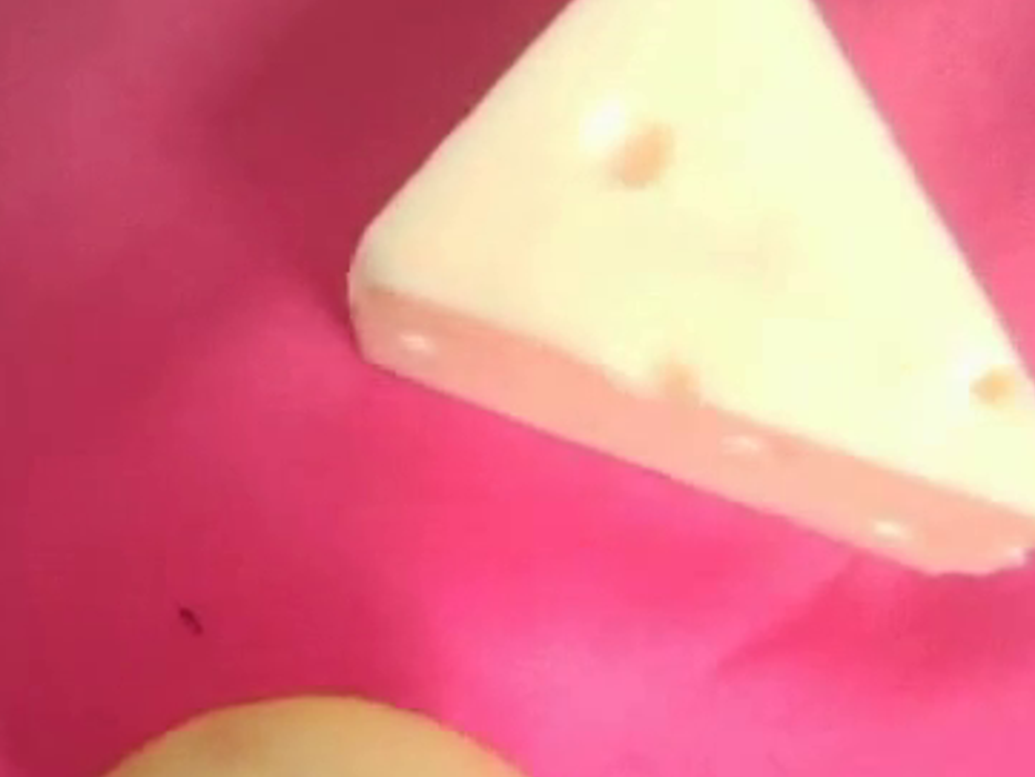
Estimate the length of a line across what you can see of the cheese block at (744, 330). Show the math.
Real size ≈ 4.4 cm
Edges: (688, 483), (845, 61)
Apparent size = √((845 − 688)² + (483 − 61)²) = 450 px
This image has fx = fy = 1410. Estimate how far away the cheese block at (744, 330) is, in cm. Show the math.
Distance = focal length × real size / apparent size = 1410 × 4.4 / 450 = 13.8 cm
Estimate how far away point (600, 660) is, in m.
0.15
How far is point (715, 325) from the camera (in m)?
0.12
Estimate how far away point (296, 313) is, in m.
0.16
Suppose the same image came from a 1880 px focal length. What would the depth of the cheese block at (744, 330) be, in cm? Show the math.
Distance = focal length × real size / apparent size = 1880 × 4.4 / 450 = 18.4 cm
